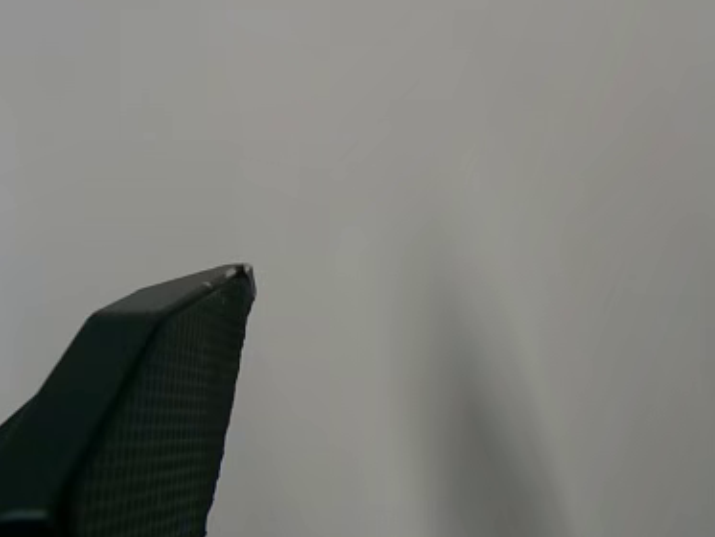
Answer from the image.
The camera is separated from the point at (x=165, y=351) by 3.0 in.
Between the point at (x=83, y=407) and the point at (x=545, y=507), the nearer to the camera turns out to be the point at (x=83, y=407).
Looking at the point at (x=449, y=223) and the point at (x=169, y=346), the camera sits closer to the point at (x=169, y=346).
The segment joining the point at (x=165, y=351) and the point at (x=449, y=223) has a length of 5.1 in.
